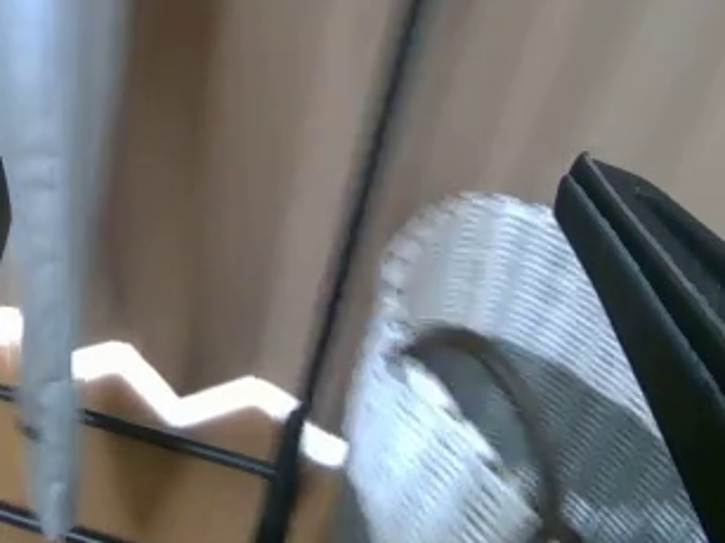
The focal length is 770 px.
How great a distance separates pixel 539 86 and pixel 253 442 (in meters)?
0.56

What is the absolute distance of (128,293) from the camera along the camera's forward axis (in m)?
0.95

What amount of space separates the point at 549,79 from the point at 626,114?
0.254 feet

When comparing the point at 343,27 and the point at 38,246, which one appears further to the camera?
the point at 343,27

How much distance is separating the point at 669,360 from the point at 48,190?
1.149 feet

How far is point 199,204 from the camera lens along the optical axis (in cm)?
86.5

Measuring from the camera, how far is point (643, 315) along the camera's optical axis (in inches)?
6.20

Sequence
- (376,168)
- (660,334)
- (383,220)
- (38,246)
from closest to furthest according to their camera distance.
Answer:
(660,334)
(38,246)
(376,168)
(383,220)

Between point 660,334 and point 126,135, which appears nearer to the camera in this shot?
point 660,334

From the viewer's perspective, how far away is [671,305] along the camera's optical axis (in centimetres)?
14.9

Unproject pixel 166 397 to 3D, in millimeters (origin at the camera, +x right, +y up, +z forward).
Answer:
(-260, -168, 1002)

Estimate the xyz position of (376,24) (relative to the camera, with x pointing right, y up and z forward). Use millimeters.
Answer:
(12, 228, 704)

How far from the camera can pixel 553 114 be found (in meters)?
0.73

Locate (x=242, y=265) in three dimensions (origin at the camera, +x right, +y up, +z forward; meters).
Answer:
(-0.144, 0.007, 0.902)

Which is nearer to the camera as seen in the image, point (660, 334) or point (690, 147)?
point (660, 334)

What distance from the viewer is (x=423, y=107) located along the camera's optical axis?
0.73 metres

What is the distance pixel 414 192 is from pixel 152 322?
1.316ft

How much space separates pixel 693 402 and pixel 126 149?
2.585ft

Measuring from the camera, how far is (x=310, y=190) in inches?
32.19

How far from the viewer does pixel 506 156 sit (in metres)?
0.76

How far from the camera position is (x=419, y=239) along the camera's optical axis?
615 mm

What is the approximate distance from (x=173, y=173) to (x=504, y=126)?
360 mm

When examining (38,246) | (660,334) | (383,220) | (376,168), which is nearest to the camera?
(660,334)
